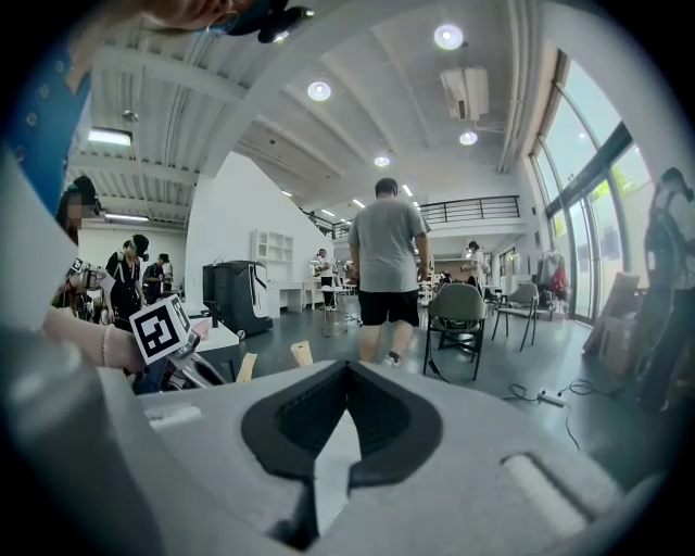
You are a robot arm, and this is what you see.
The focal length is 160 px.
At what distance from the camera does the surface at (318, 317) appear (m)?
Depth: 3.43 m.
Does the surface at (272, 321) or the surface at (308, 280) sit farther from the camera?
The surface at (308, 280), it's more distant.
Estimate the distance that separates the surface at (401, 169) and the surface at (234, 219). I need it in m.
Straight line: 6.37 m.
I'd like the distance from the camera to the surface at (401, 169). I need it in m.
It's roughly 5.86 m from the lens.
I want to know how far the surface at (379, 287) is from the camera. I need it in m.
Around 1.18 m.
